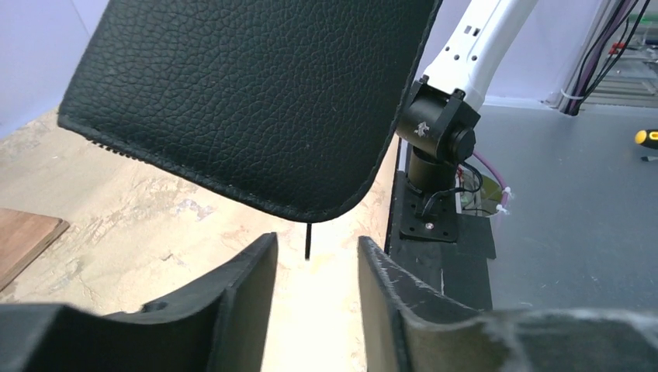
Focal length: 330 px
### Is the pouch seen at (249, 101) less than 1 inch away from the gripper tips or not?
No

